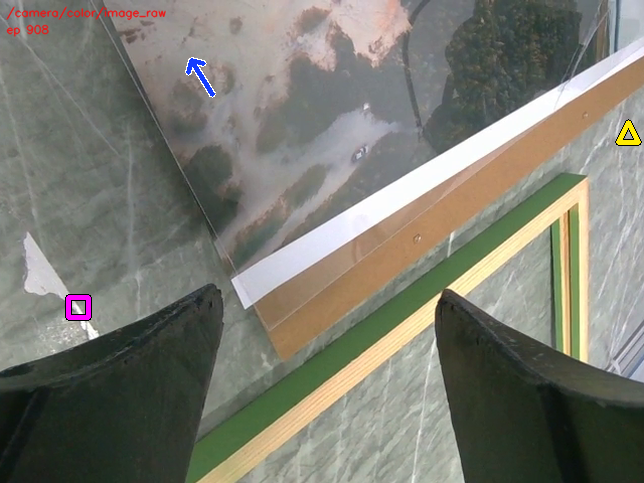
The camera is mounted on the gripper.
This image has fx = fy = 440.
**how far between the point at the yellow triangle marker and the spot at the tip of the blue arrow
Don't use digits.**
forty centimetres

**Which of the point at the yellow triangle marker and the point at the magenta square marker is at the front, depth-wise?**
the point at the magenta square marker

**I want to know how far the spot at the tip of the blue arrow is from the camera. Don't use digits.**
fifteen centimetres

